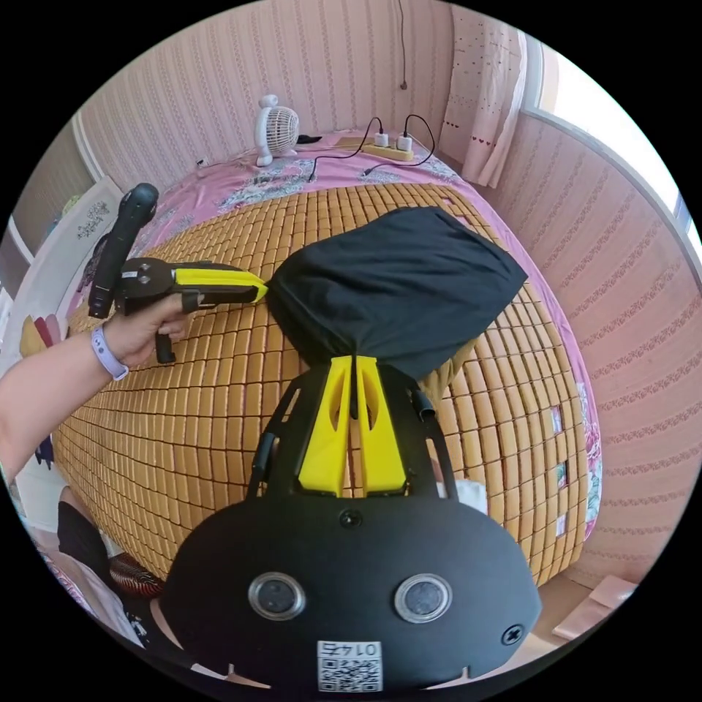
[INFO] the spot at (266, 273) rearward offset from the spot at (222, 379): 0.06 metres
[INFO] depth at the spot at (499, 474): 0.20 metres
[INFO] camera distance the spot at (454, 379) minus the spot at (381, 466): 0.19 metres
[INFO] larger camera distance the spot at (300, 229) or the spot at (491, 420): The spot at (300, 229)
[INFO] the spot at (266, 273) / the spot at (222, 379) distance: 0.21 metres
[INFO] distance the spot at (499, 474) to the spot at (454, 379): 0.15 metres
